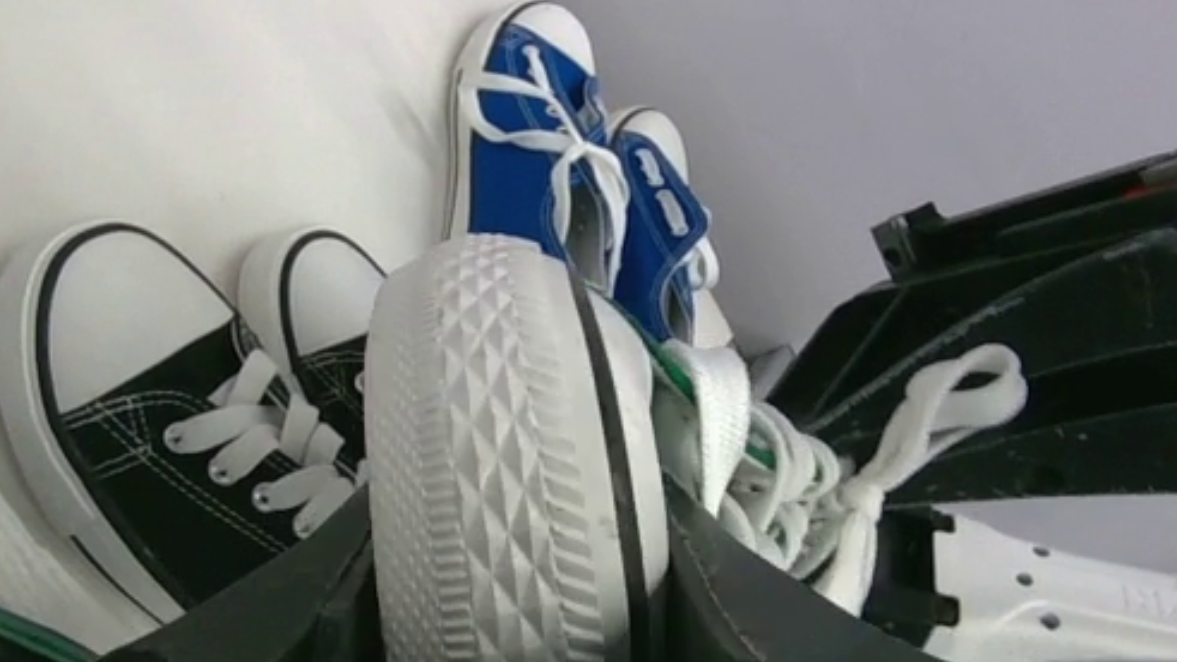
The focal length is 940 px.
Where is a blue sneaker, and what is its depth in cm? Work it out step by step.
Position in the image: (538, 176)
Endpoints: (456, 141), (607, 149)
Size in the image = √((607 - 456)² + (149 - 141)²) = 151 px
Real size ≈ 8.0 cm
Depth = focal length · real size / size in the image = 940 · 8.0 / 151 = 49.8 cm
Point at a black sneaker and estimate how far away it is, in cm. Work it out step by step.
Position in the image: (168, 452)
Endpoints: (39, 500), (243, 325)
Size in the image = √((243 - 39)² + (500 - 325)²) = 269 px
Real size ≈ 8.4 cm
Depth = focal length · real size / size in the image = 940 · 8.4 / 269 = 29.4 cm
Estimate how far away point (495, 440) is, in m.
0.105
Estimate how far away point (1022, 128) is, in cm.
58.8
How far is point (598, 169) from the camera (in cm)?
47.9
